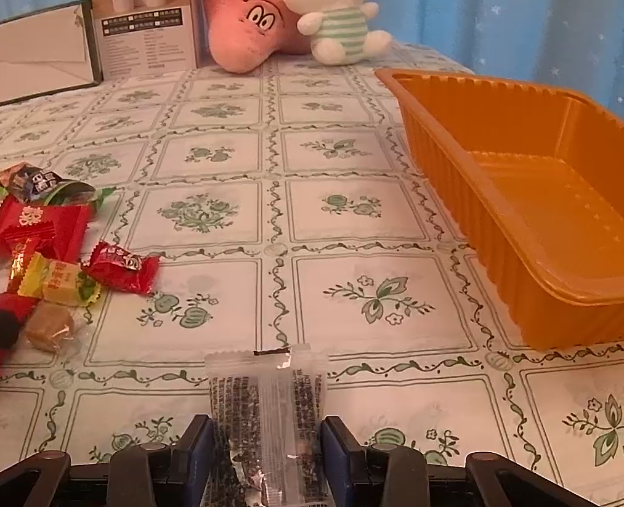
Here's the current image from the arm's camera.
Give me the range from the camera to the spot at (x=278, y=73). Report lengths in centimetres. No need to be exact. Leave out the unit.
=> 54
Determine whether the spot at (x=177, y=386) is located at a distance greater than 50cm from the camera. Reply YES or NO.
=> NO.
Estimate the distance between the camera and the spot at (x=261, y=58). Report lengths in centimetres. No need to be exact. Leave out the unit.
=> 53
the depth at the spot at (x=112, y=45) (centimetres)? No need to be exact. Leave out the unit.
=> 54
